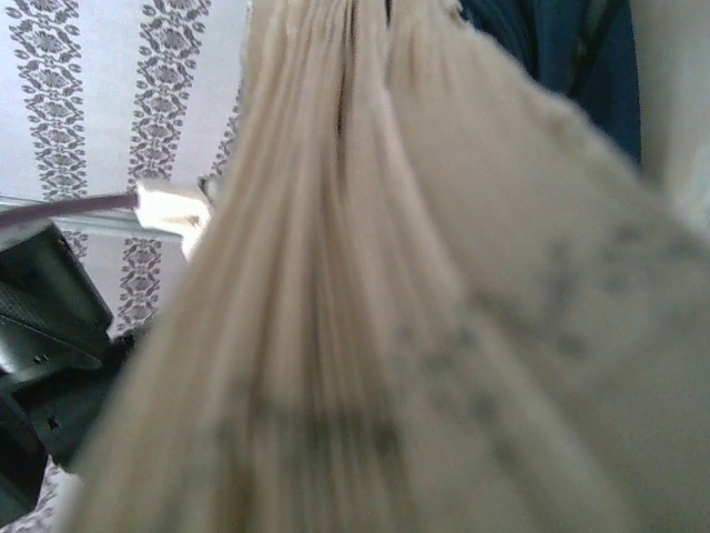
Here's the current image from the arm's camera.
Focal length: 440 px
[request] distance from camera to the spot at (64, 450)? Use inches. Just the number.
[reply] 8.4
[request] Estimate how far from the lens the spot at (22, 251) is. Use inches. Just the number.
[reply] 7.3
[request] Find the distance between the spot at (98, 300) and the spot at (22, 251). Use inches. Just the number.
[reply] 1.7
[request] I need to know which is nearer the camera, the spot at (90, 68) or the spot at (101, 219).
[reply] spot at (90, 68)
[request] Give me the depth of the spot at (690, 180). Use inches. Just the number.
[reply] 8.1
